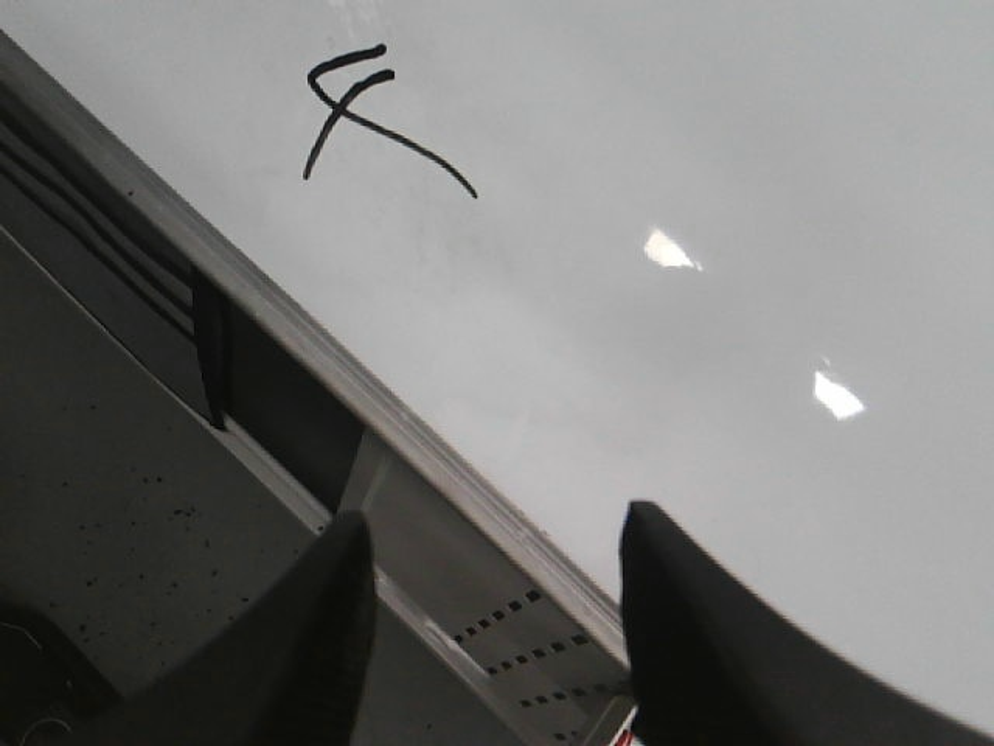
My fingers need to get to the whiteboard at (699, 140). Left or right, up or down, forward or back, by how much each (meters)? 0.074 meters right, 0.047 meters up, 0.191 meters forward
